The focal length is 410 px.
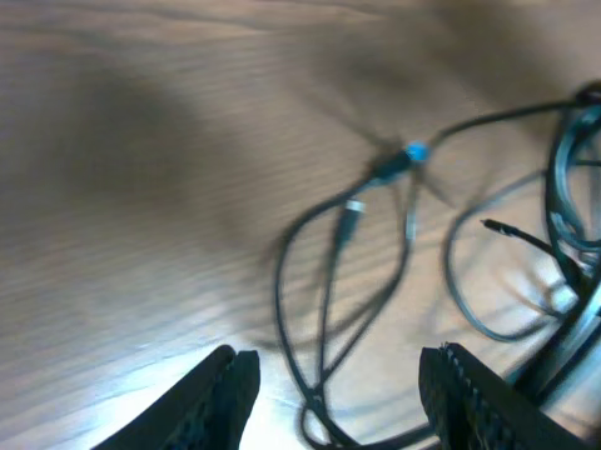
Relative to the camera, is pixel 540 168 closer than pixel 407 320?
No

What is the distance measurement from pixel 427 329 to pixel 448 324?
19 mm

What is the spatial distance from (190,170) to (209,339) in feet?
0.31

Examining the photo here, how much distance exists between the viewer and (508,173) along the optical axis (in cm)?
32.6

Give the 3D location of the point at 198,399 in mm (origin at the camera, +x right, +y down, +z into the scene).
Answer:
(-17, 30, 70)

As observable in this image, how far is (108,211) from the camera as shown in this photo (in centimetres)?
21.7

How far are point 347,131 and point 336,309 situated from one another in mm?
118

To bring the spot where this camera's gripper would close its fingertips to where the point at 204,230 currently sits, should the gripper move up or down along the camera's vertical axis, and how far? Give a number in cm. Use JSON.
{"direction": "up", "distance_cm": 3.1}

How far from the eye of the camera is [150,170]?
0.23 metres

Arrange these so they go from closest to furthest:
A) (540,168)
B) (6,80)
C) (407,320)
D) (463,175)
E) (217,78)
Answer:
(6,80), (217,78), (407,320), (463,175), (540,168)

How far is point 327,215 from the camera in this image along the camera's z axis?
26.1 cm

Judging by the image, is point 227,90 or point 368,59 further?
point 368,59

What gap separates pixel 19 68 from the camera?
21.2 cm

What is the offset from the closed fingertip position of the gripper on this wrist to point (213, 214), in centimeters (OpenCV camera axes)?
(-5.7, -4.0, 14.1)

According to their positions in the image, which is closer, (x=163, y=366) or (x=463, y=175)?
(x=163, y=366)

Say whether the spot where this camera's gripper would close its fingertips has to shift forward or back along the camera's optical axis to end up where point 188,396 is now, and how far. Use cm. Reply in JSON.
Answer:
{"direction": "back", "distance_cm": 2.5}

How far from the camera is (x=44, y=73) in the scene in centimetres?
21.6

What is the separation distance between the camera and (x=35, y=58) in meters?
0.21

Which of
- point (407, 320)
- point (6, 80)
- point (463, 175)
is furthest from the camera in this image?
point (463, 175)

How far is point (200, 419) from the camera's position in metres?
0.07

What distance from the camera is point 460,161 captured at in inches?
12.13

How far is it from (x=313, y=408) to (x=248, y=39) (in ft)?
0.75

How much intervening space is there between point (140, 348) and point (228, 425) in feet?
0.48

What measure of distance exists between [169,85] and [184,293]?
0.383 ft

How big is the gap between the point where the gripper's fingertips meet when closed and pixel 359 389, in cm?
17.5

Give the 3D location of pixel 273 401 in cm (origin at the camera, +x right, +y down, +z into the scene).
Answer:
(-1.5, 10.1, 23.3)

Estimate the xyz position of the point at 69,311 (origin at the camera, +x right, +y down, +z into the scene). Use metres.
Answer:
(-0.110, 0.042, 0.206)
